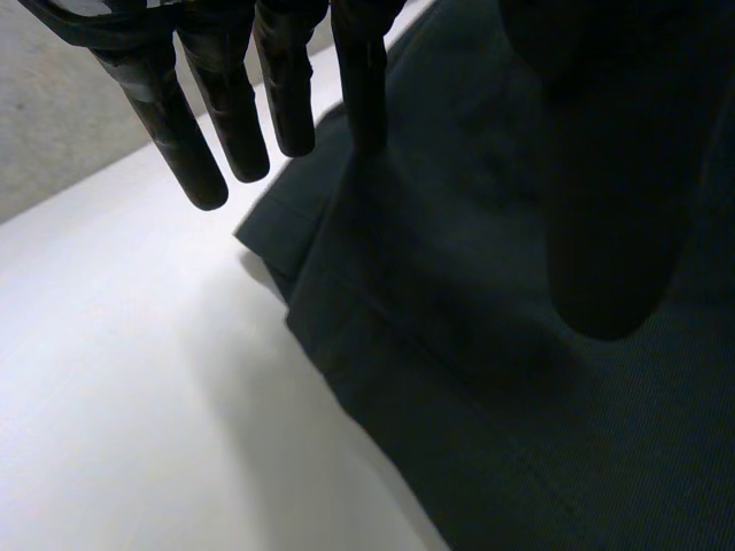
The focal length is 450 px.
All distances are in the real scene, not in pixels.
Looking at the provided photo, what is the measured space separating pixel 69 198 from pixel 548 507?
23.71 inches

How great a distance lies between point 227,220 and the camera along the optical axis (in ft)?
1.204

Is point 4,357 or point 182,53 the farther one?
point 182,53

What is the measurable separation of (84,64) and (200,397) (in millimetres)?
506

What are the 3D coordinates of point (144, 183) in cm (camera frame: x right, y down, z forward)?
(-25.0, -10.7, 49.9)

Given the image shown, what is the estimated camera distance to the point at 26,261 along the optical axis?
43.2cm

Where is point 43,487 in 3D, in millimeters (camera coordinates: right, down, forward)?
(-158, 101, 217)

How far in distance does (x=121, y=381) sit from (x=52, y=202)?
405mm

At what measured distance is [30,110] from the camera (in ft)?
1.706

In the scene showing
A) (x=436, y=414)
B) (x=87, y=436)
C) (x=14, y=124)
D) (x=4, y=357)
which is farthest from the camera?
(x=14, y=124)

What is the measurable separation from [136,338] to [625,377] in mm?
272

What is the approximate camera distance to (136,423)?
232mm

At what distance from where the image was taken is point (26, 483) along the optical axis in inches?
8.72

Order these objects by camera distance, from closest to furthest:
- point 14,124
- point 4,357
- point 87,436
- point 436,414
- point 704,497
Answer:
point 704,497 < point 436,414 < point 87,436 < point 4,357 < point 14,124

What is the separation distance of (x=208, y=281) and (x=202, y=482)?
5.86 inches

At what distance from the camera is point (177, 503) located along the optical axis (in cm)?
19.0

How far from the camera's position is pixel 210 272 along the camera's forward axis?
0.317m

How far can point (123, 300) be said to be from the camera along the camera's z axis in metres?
0.325

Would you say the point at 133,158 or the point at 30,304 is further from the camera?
the point at 133,158

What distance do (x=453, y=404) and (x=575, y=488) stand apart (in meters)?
0.054

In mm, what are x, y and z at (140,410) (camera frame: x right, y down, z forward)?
(-121, 70, 238)

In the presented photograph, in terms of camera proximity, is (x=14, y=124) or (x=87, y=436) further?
(x=14, y=124)

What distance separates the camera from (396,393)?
7.22 inches
